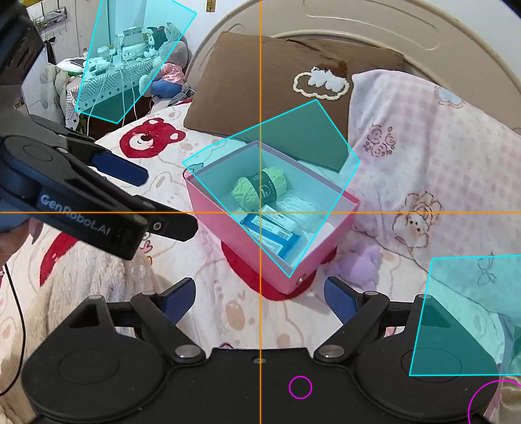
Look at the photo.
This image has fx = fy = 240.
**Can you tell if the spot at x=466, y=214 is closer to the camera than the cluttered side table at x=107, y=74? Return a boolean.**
true

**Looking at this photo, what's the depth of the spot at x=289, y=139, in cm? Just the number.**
62.1

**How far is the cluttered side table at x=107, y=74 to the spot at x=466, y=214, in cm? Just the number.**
150.3

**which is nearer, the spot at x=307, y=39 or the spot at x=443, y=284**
spot at x=443, y=284

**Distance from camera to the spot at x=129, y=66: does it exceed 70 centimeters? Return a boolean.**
true

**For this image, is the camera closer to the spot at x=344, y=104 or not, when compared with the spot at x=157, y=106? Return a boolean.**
true

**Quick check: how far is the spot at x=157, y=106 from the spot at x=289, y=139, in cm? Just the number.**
81.7

